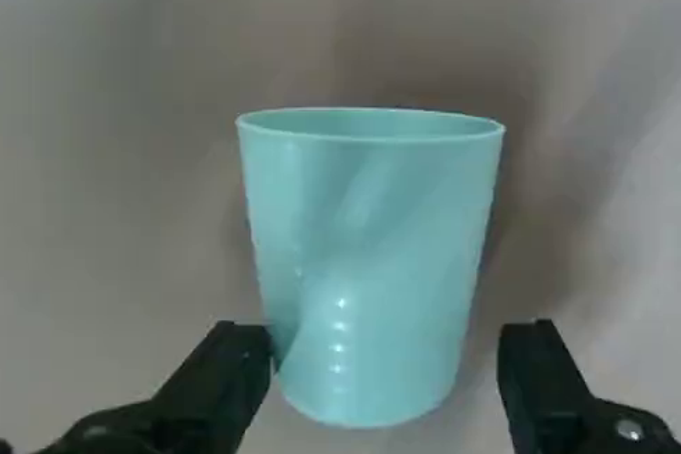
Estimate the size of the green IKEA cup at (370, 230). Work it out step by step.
Physical size ≈ 9.2 cm
Edges: (370, 109), (370, 426)
Size in pixels = 426 - 109 = 317 px
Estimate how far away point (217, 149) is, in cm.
19.8
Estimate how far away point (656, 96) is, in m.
0.18
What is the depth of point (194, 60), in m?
0.20
